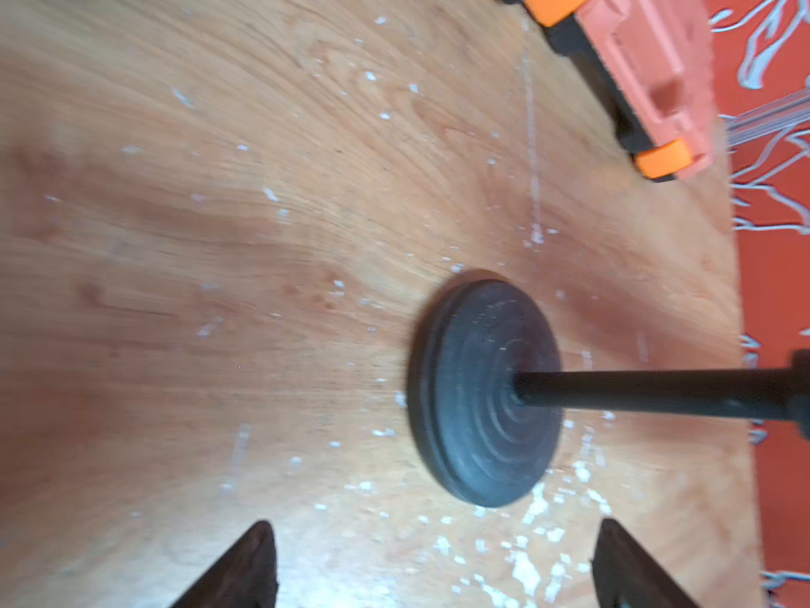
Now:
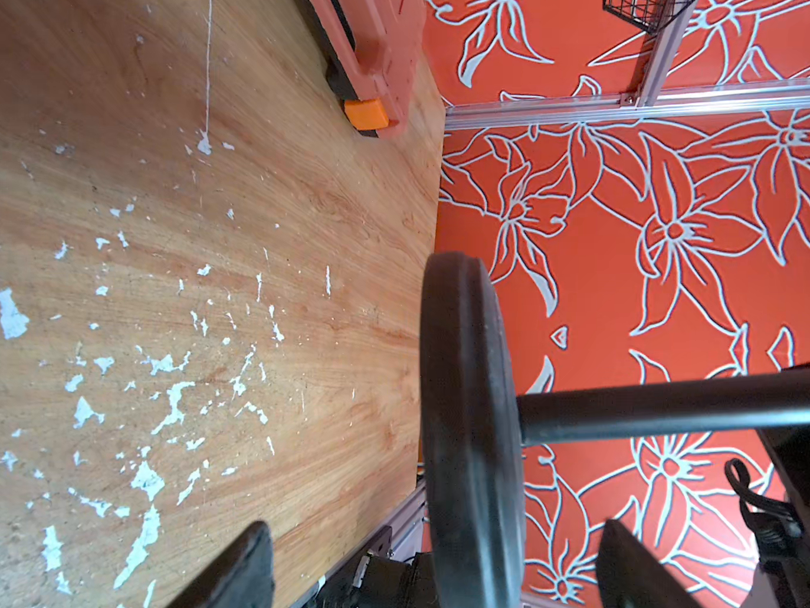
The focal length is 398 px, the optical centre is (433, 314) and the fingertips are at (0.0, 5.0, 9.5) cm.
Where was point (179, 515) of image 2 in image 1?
out of view
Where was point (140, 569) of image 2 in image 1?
out of view
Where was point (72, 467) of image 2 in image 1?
[477, 554]
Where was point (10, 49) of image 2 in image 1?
[425, 199]
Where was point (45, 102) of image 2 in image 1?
[446, 234]
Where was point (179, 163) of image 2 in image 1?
[523, 258]
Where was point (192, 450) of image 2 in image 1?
[554, 542]
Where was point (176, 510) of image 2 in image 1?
out of view
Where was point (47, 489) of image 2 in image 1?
[464, 574]
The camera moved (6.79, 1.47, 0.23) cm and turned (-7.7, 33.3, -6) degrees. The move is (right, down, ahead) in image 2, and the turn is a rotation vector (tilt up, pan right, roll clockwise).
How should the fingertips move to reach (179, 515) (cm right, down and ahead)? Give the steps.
Match in image 1: out of view, so can't triangulate
Depth ≈ 25.5 cm
Right of the camera ≈ -16.4 cm
Down from the camera ≈ 12.1 cm
From the fingertips = (right, down, depth) - fingertips = (-16.4, 12.1, 25.5) - (0.0, 5.0, 9.5) = (-16.4, 7.1, 16.0) cm
If I closed now, would that point be between the fingertips? no
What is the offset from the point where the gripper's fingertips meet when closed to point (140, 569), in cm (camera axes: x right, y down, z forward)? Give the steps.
Match in image 1: out of view, so can't triangulate
Depth ≈ 23.0 cm
Right of the camera ≈ -17.1 cm
Down from the camera ≈ 13.9 cm
From the fingertips = (right, down, depth) - fingertips = (-17.1, 13.9, 23.0) - (0.0, 5.0, 9.5) = (-17.1, 8.9, 13.5) cm
If I closed now, would that point be between the fingertips? no
